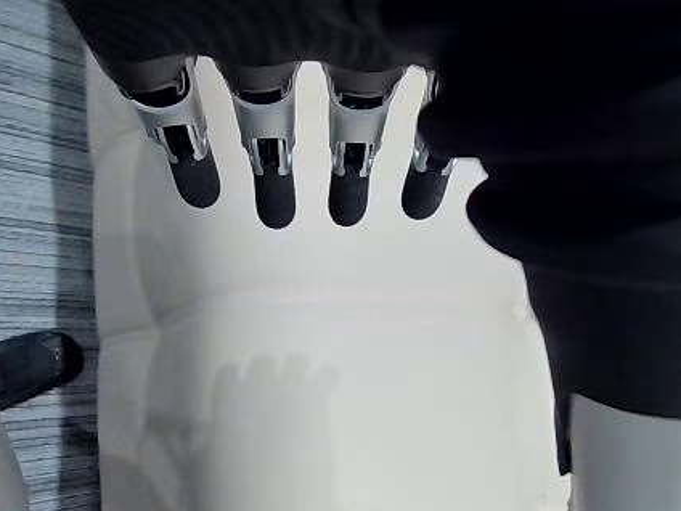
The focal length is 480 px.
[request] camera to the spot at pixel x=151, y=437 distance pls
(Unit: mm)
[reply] around 363 mm
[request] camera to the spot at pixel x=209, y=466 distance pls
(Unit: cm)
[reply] around 32.8 cm
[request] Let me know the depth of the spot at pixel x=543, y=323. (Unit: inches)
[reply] around 2.7 in
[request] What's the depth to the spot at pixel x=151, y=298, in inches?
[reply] around 15.4 in
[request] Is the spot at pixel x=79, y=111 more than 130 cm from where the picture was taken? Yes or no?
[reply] no
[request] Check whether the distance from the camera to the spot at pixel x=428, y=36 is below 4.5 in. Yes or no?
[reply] yes
